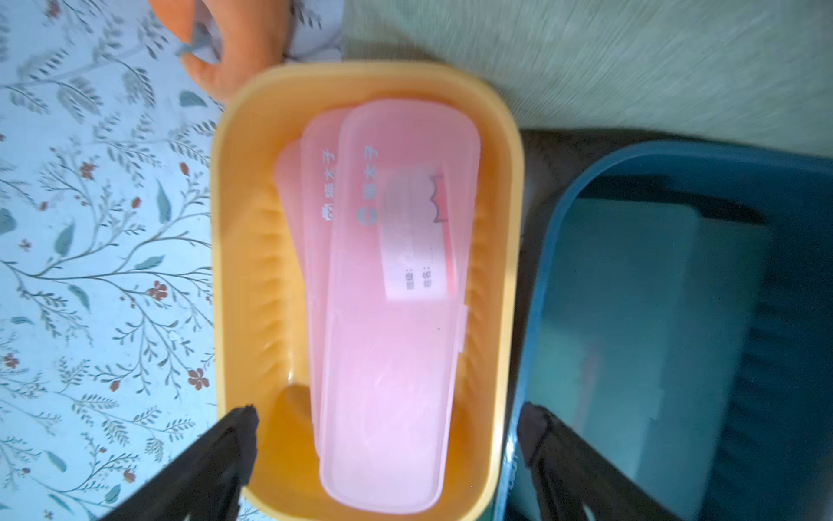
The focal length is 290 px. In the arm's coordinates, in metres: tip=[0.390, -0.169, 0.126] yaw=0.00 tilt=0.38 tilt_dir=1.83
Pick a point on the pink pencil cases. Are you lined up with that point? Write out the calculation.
Pink pencil cases: pixel (387, 315)
Going straight down, the gripper lands at: (408, 345)
Gap right in the picture ≈ -0.011 m
Gap up in the picture ≈ 0.016 m
Picture right, in the arm's axes = (cos(yaw), sin(yaw)) = (cos(0.00), sin(0.00)) = (1.000, 0.000)
Picture up, in the arm's axes = (-sin(yaw), cos(yaw)) = (0.000, 1.000)
Move = gap right × picture right + gap up × picture up = -0.011 × (1.000, 0.000) + 0.016 × (0.000, 1.000) = (-0.011, 0.016) m
Target = tip + move = (0.390, -0.169) + (-0.011, 0.016) = (0.379, -0.153) m
Length of the move = √((-0.011)² + 0.016²) = 0.019 m
Lined up (within 0.02 m)? 0.019 < 0.02, so yes
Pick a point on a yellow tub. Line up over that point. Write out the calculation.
Yellow tub: pixel (235, 252)
Going straight down, the gripper lands at: (408, 345)
Gap right in the picture ≈ -0.106 m
Gap up in the picture ≈ 0.045 m
Picture right, in the arm's axes = (cos(yaw), sin(yaw)) = (cos(0.00), sin(0.00)) = (1.000, 0.000)
Picture up, in the arm's axes = (-sin(yaw), cos(yaw)) = (0.000, 1.000)
Move = gap right × picture right + gap up × picture up = -0.106 × (1.000, 0.000) + 0.045 × (0.000, 1.000) = (-0.106, 0.045) m
Target = tip + move = (0.390, -0.169) + (-0.106, 0.045) = (0.284, -0.124) m
Length of the move = √((-0.106)² + 0.045²) = 0.115 m
Lined up before moving (within 0.02 m)? 0.115 ≥ 0.02, so no
